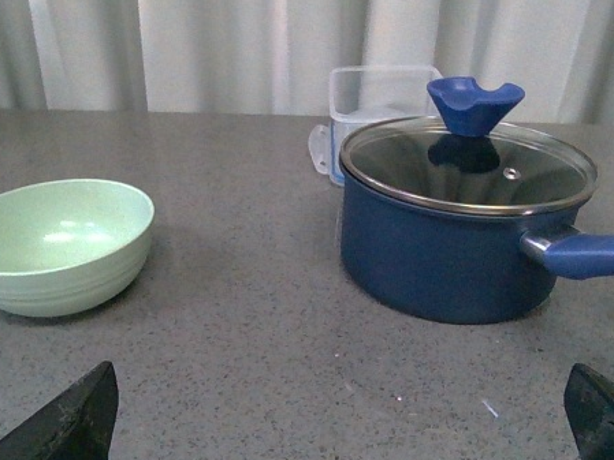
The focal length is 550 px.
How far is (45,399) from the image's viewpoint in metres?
0.29

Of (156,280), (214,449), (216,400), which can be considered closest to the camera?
(214,449)

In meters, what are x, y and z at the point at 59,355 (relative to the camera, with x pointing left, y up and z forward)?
(0.153, -0.078, 0.327)

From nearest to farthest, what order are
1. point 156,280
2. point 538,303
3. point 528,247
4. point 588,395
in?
point 588,395 < point 528,247 < point 538,303 < point 156,280

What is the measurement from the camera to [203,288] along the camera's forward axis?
1.293 ft

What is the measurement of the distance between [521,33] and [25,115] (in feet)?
2.23

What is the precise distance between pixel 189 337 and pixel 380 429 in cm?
13.5

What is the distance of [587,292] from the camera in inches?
15.73

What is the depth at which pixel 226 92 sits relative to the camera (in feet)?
2.58

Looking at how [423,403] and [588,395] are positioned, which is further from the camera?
[423,403]

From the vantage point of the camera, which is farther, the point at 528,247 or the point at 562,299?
the point at 562,299

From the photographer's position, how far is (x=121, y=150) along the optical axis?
0.65 meters

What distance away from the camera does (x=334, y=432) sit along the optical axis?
0.922 feet

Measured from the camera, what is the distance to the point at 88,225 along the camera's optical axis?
42.6 centimetres

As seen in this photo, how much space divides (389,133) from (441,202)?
122 millimetres

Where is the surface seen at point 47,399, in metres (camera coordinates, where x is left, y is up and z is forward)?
(0.146, -0.095, 0.295)

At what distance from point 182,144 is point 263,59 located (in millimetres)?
180

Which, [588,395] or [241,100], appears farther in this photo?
[241,100]

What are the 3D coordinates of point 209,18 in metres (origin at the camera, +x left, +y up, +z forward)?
(0.130, 0.282, 0.731)

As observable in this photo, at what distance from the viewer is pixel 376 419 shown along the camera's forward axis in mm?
289

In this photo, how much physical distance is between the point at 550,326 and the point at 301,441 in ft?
0.63

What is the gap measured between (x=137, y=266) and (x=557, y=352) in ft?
0.92

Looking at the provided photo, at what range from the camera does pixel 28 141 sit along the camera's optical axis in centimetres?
67.1
